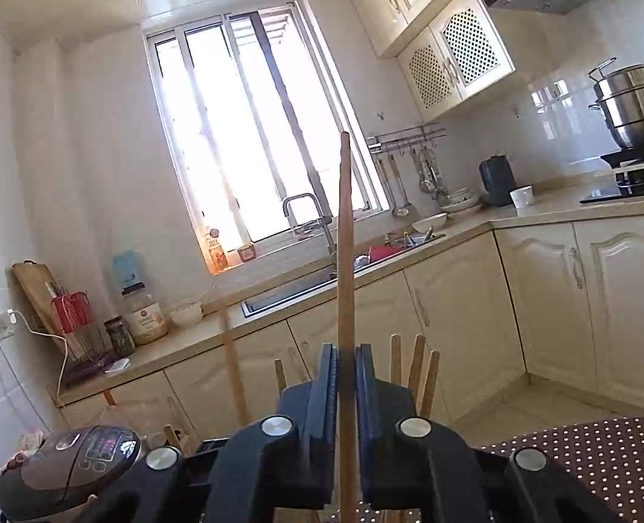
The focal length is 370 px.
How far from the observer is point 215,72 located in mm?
1801

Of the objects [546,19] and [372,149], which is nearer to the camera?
[546,19]

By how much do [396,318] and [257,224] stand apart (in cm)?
89.6

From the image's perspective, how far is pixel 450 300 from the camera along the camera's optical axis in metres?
1.28

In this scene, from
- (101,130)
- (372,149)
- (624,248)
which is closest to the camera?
(624,248)

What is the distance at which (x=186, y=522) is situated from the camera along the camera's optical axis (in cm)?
6.2

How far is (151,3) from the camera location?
1376 millimetres

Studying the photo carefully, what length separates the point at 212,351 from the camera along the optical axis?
108.4cm

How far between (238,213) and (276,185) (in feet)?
0.83

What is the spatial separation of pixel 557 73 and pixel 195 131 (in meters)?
1.76

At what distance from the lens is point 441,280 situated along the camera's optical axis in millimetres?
1276

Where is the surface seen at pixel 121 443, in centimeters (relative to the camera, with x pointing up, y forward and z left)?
(-32.8, 55.7, 37.5)

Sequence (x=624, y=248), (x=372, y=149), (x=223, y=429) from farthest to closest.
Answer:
(x=372, y=149), (x=223, y=429), (x=624, y=248)

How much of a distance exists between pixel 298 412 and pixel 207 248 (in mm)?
1638

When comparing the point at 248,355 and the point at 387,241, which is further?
the point at 387,241

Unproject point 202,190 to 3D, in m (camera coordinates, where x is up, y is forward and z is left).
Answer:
(0.342, 1.735, 0.582)

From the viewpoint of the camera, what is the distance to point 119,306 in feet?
4.67

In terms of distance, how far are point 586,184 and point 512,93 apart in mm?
609

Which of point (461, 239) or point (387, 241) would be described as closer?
point (461, 239)

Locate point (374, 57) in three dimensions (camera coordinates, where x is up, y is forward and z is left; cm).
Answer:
(115.6, 188.5, -28.0)

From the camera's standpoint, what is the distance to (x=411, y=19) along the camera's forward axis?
1479mm

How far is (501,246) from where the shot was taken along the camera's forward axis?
1319mm

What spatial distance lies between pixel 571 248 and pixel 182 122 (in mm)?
1801
